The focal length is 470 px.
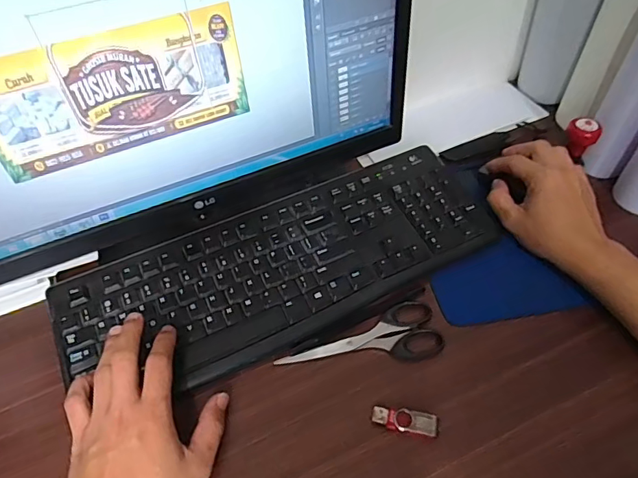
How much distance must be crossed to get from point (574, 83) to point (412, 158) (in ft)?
0.824

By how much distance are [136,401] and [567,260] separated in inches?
16.07

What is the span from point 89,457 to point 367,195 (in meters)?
0.352

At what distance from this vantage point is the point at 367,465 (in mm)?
368

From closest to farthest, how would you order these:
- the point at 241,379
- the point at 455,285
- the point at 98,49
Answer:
the point at 98,49 → the point at 241,379 → the point at 455,285

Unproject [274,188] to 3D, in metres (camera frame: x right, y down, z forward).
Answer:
(-0.053, -0.060, 0.559)

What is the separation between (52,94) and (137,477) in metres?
0.275

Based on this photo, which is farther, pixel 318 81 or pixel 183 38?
pixel 318 81

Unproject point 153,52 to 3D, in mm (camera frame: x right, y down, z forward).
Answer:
(-120, -135, 342)

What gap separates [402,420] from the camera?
38.8cm

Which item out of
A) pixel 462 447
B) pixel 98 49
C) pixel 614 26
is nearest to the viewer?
pixel 98 49

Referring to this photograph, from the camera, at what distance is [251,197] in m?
0.552

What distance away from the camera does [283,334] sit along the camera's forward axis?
17.30 inches

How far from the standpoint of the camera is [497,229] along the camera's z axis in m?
0.502

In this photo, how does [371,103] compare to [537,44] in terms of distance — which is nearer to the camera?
[371,103]

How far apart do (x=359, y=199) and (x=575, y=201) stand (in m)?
0.214

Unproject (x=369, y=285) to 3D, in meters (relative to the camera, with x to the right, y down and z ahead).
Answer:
(0.050, 0.046, 0.466)

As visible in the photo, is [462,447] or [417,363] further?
[417,363]

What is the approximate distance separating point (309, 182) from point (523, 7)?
0.368m

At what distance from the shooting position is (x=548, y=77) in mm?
645

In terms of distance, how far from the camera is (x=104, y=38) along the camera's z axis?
0.322 meters

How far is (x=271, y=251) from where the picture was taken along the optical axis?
0.479 meters

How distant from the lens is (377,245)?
19.20 inches
